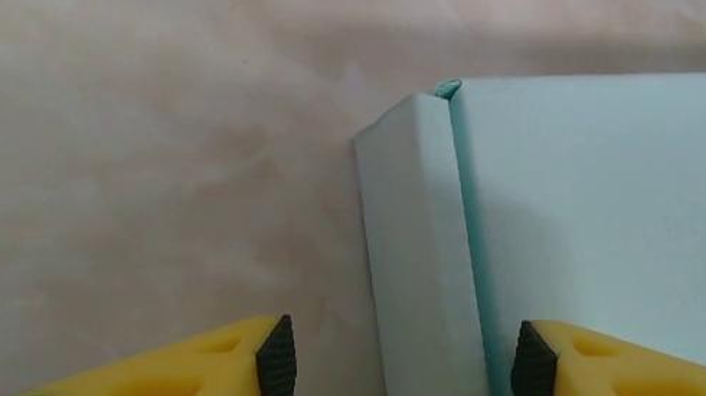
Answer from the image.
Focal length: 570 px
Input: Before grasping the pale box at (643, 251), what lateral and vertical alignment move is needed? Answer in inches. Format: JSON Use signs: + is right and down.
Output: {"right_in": 1.9, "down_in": 0.0}
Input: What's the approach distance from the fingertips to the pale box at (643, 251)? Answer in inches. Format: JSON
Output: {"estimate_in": 1.0}
